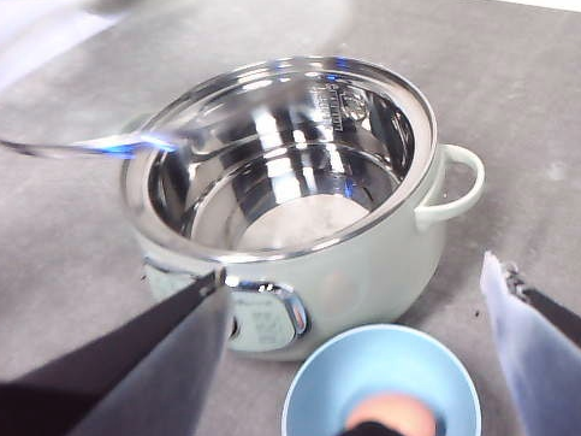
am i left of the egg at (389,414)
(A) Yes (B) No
(A)
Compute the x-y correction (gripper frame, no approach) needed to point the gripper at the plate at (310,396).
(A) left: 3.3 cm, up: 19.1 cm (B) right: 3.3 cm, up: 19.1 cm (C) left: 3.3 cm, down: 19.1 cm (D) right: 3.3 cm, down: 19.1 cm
(C)
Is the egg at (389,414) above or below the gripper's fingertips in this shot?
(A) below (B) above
(A)
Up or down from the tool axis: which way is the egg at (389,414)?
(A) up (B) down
(B)
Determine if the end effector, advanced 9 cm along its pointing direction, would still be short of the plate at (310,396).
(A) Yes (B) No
(A)
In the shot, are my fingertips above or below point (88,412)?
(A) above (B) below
(A)
